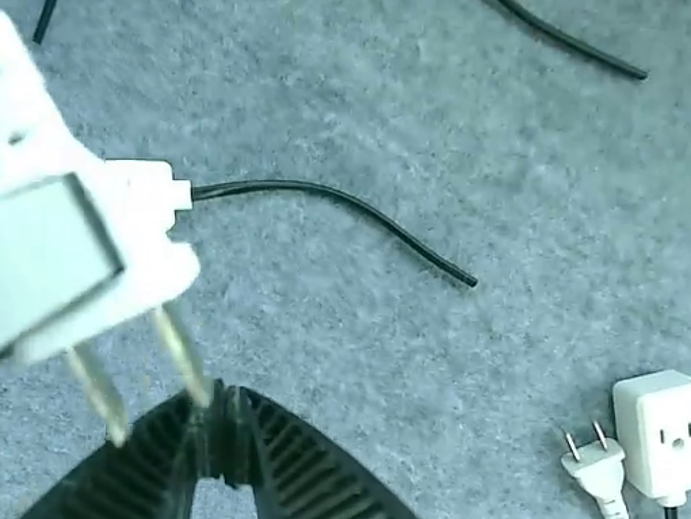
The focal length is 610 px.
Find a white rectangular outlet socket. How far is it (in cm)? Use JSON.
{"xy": [653, 403], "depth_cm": 24.7}
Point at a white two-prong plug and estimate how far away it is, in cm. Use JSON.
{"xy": [596, 465], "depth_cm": 26.0}
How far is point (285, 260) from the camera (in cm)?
25.7
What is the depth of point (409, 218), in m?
0.256
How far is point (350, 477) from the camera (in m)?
0.097
